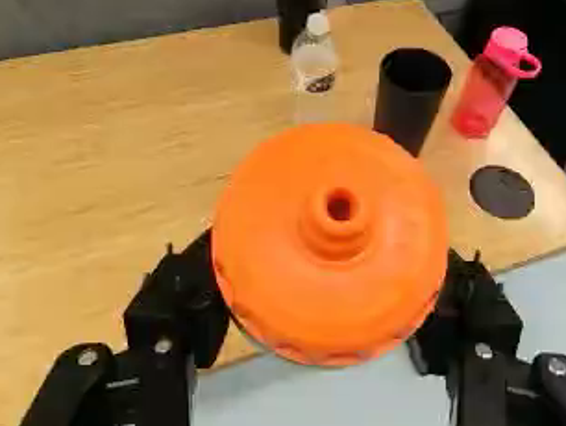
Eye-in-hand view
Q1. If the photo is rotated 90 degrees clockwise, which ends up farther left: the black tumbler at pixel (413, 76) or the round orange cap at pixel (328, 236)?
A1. The round orange cap.

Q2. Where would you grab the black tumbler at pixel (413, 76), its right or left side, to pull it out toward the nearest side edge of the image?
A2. Right.

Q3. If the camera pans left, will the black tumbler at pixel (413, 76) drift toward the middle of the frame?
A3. No.

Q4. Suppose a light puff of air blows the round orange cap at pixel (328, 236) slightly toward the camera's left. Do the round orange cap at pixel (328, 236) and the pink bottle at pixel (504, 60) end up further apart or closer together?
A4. Further apart.

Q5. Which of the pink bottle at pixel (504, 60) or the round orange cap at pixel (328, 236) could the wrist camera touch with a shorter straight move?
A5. The round orange cap.

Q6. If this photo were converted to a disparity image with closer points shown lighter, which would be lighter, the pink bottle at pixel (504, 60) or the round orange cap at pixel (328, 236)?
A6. The round orange cap.

